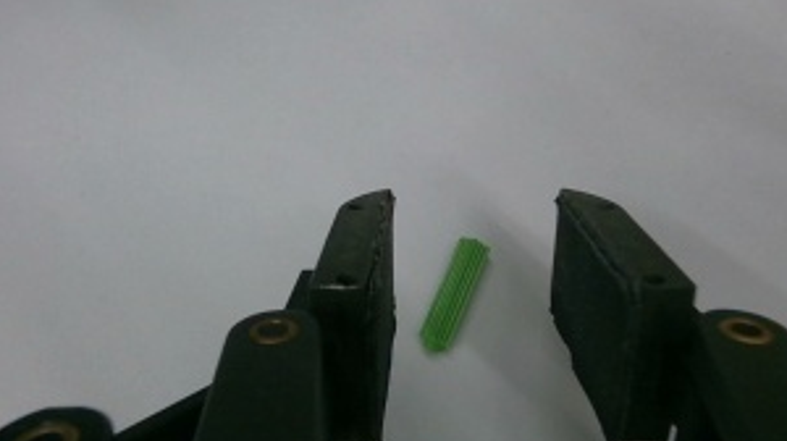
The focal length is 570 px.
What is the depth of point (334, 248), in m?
0.080
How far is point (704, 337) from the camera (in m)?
0.067
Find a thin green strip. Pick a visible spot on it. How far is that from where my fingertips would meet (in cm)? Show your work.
Where the fingertips would meet: at (471, 235), depth ≈ 11.2 cm
Thin green strip: at (470, 250), depth ≈ 12.6 cm
Forward = object depth - fingertip depth = 12.6 - 11.2 = 1.4 cm
Right of the fingertips ≈ 0.1 cm
Down from the fingertips ≈ 0.4 cm
Distance = √(forward² + right² + down²) = √(1.4² + 0.1² + 0.4²) = 1.5 cm
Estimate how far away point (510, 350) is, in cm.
11.9
